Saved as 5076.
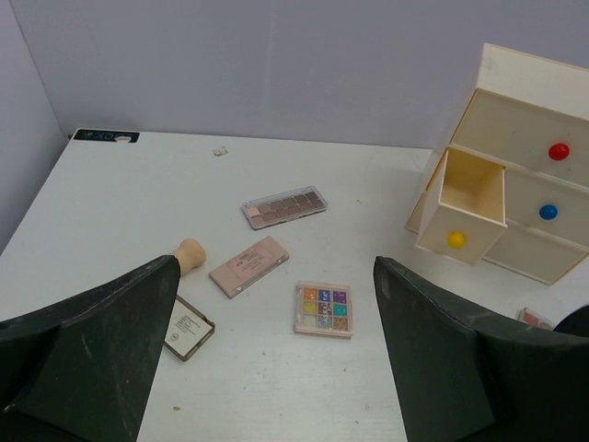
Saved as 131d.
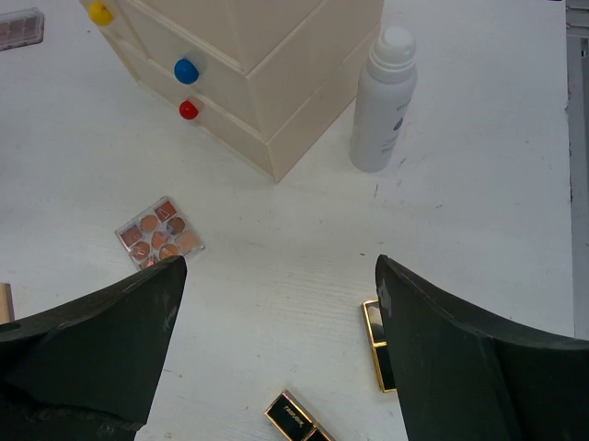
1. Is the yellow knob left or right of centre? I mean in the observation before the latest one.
right
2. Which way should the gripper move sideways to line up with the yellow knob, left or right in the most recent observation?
left
